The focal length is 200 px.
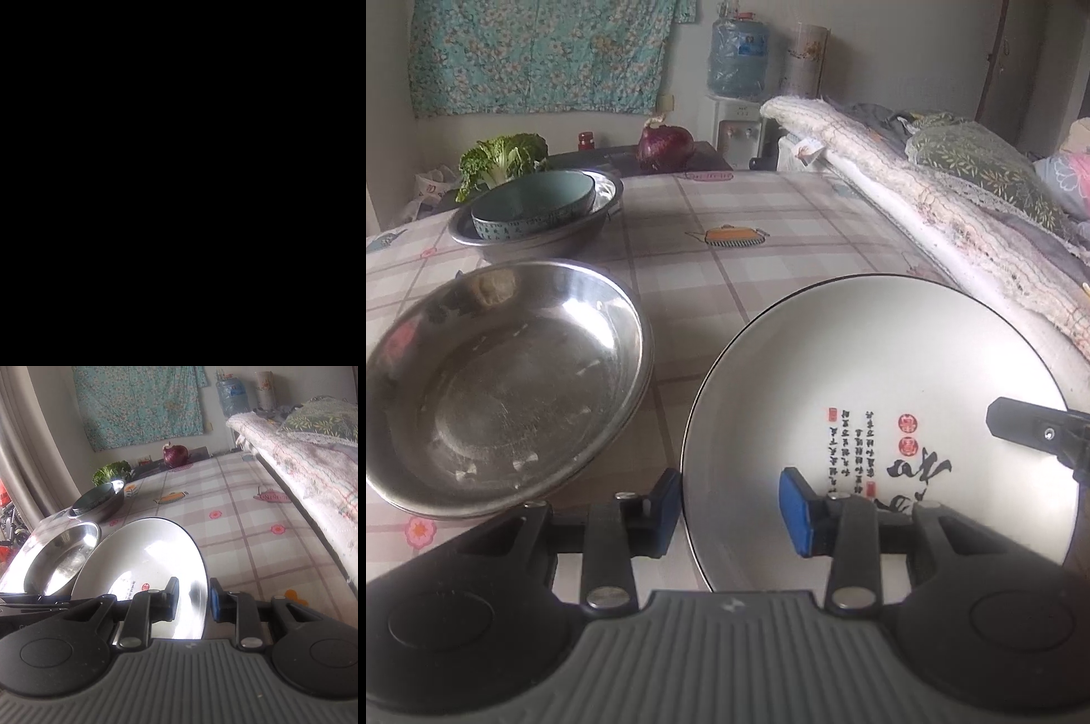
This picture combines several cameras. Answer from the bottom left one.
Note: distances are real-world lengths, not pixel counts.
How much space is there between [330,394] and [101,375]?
2.488m

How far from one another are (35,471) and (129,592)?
1838 millimetres

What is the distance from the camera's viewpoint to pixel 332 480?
22.0cm

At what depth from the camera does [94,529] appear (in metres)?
0.362

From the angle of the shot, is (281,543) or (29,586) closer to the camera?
(281,543)

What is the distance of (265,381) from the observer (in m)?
1.333

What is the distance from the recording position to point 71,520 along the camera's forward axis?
0.548 metres

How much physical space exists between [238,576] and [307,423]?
40.4 cm

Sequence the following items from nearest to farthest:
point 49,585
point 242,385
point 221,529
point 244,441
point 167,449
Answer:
1. point 221,529
2. point 49,585
3. point 244,441
4. point 167,449
5. point 242,385

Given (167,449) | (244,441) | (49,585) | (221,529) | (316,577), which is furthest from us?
(167,449)

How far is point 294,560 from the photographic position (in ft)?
0.702

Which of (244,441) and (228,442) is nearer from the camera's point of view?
(244,441)

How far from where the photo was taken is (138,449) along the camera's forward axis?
2.036m

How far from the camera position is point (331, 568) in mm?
187

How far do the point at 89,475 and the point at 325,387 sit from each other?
2.748 meters

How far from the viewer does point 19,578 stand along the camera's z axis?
39.9cm

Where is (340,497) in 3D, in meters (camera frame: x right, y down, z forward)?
(0.200, -0.057, 0.193)

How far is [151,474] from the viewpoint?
775 millimetres

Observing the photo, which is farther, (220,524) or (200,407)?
(200,407)

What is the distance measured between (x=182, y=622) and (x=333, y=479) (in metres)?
0.274

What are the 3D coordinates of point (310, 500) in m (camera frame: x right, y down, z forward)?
(0.194, -0.064, 0.254)

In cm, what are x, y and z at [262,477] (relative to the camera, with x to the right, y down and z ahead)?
(17.5, -14.3, 39.3)

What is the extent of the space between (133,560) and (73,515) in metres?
0.308
